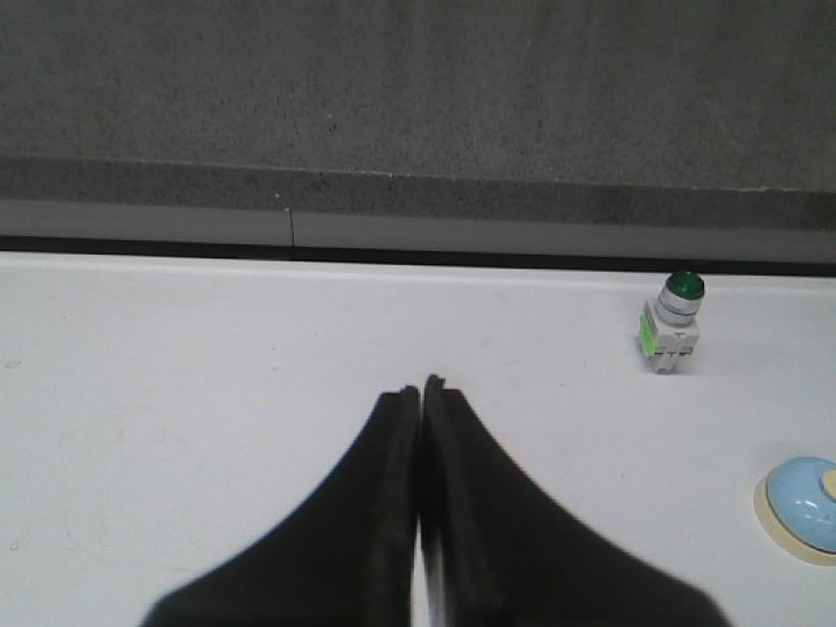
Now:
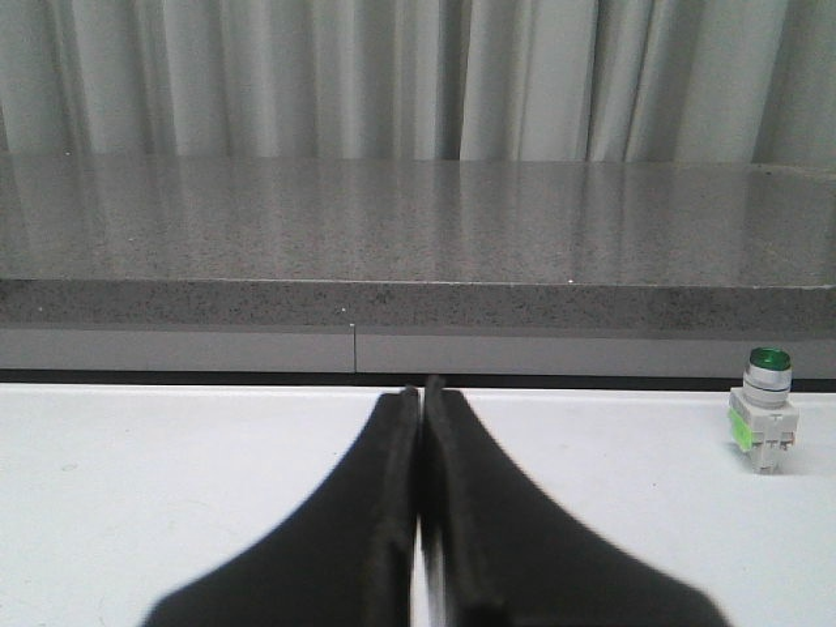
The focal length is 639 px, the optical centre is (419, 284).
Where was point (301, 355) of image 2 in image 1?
[235, 232]
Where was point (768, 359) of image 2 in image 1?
[684, 289]
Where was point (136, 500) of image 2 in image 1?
[84, 404]
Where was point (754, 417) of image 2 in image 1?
[660, 334]
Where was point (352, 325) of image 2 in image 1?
[286, 210]
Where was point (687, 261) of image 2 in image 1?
[636, 142]
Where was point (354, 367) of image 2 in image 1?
[290, 242]
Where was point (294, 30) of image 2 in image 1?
out of view
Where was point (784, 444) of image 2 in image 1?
[682, 354]
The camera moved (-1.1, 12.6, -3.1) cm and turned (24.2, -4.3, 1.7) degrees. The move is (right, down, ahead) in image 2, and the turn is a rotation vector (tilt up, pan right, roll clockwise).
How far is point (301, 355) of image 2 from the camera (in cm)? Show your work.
In image 1: (235, 232)
Lens distortion: small
Without the rotation = (235, 232) rotated by (-24.2, 4.3, -1.7) degrees = (280, 514)
Disparity in y = 514 − 355 = 159 px
Pixels from centre = 514 − 284 = 230 px
Depth = (focal length × move down − pixels from centre × move ahead) / disparity = (639 × 12.6 − 230 × (-3.1)) / 159 = (8051.4 − (-713)) / 159 = 8764.4 / 159 = 55.1 cm
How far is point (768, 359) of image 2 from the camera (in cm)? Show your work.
In image 1: (684, 289)
Lens distortion: small
Without the rotation = (684, 289) rotated by (-24.2, 4.3, -1.7) degrees = (777, 573)
Disparity in y = 573 − 359 = 214 px
Pixels from centre = 573 − 284 = 289 px
Depth = (focal length × move down − pixels from centre × move ahead) / disparity = (639 × 12.6 − 289 × (-3.1)) / 214 = (8051.4 − (-895.9)) / 214 = 8947.3 / 214 = 41.8 cm
